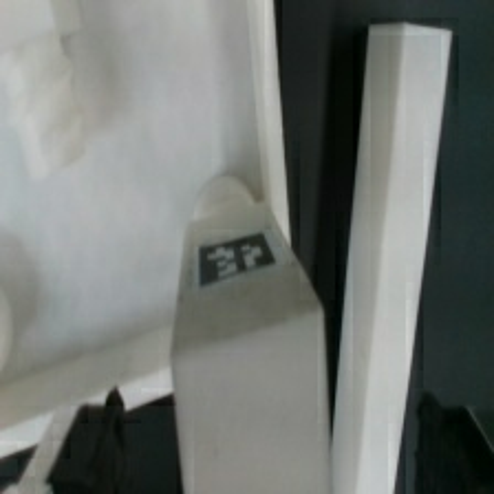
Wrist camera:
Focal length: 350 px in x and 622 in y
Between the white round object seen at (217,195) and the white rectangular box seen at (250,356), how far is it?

9.6 centimetres or so.

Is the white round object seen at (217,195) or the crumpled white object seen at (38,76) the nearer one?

It looks like the crumpled white object is nearer.

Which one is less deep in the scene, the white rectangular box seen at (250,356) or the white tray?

The white rectangular box is nearer the lens.

